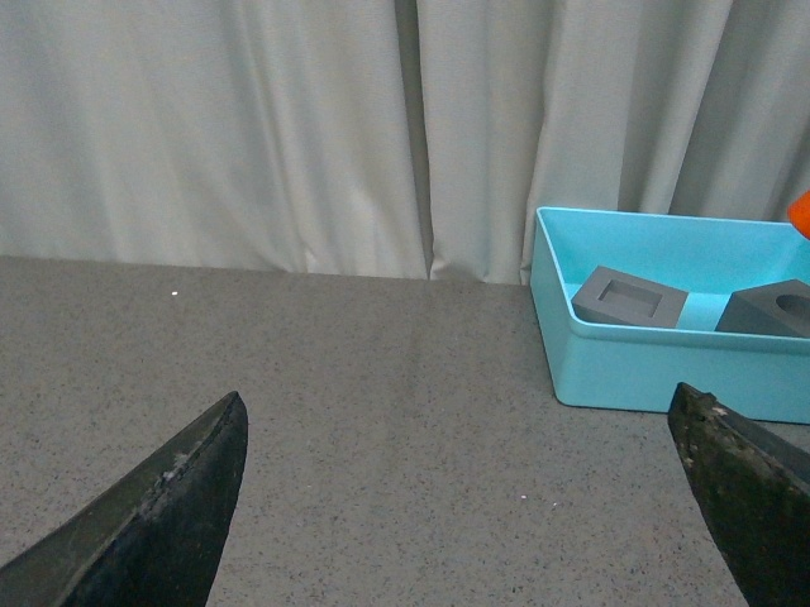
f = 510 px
Q: how far are the fingertips from the blue box at column 605, row 366, in cm? Digits only.
Answer:
37.3
